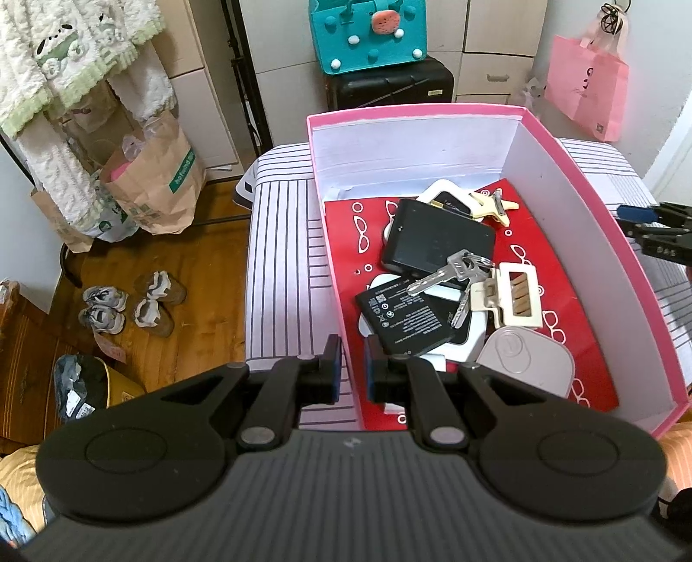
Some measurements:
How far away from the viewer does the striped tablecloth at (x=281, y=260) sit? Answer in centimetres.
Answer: 29.3 cm.
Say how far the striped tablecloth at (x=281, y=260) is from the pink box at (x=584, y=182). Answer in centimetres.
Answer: 27.0 cm.
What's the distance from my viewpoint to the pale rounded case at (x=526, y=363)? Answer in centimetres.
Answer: 19.1 cm.
